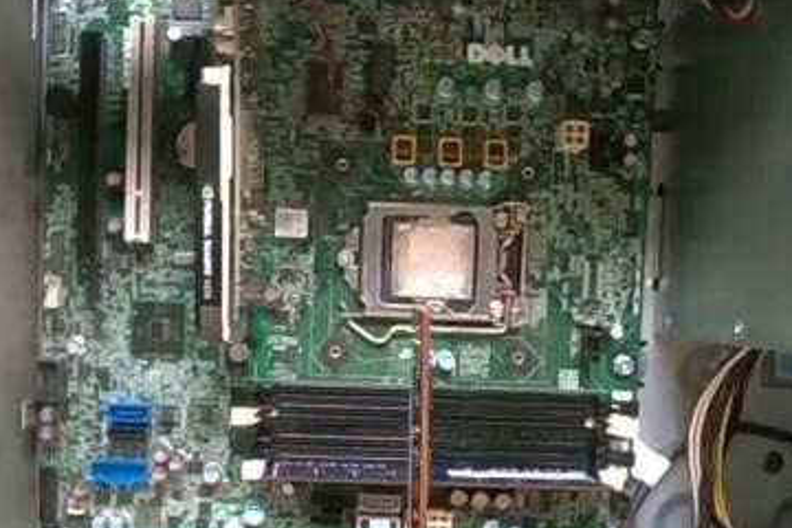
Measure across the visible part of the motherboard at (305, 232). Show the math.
Actual size ≈ 24.3 cm
Endpoints: (42, 221), (642, 248)
Size in pixels = sqrt((642 - 42)^2 + (248 - 221)^2) = 601 px
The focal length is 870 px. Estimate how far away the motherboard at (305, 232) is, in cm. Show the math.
Distance = focal length * actual size / size in pixels = 870 * 24.3 / 601 = 35.2 cm
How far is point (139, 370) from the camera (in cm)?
35.5
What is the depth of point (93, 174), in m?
0.340
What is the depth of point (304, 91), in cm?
34.7
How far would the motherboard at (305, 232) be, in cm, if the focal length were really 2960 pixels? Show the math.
Distance = focal length * actual size / size in pixels = 2960 * 24.3 / 601 = 119.7 cm
